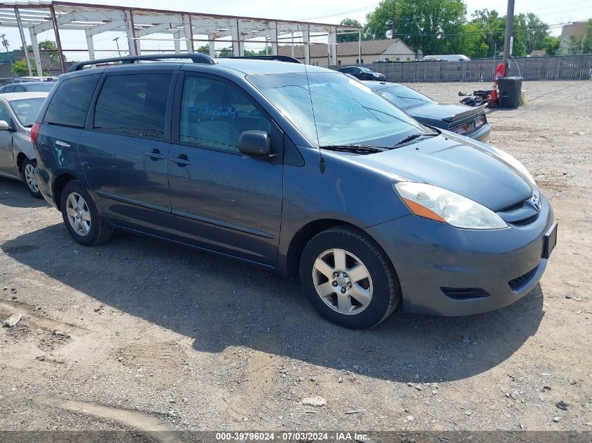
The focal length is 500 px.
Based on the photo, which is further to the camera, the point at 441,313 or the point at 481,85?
the point at 481,85

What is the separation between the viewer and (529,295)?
4.00 metres

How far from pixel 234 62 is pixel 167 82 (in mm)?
615

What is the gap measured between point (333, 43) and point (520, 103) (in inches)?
878

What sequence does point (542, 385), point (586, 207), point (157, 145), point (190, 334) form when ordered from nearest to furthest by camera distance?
point (542, 385), point (190, 334), point (157, 145), point (586, 207)

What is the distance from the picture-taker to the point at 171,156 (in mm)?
4289

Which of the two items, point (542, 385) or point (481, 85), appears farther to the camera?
point (481, 85)

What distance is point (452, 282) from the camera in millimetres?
3158

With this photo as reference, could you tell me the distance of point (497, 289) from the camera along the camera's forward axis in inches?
127

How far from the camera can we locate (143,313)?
4074 millimetres

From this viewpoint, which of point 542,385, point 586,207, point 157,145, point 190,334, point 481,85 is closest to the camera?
point 542,385

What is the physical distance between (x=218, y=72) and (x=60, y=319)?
2.39 m

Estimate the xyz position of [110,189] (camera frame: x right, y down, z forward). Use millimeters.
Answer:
(-1832, -318, 4930)

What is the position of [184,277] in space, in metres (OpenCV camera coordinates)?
(-1.04, 0.53, 4.68)

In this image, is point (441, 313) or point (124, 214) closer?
point (441, 313)

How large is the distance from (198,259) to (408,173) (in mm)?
2505

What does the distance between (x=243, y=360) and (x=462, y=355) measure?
4.77 ft

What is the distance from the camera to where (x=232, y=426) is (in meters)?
2.75

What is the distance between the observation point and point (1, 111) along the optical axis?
830cm

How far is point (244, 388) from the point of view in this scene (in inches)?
121

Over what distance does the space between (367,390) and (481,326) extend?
1.13 metres

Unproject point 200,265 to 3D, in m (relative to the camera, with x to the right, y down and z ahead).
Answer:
(-0.94, 0.43, 4.91)

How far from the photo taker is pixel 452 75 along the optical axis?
37031 millimetres
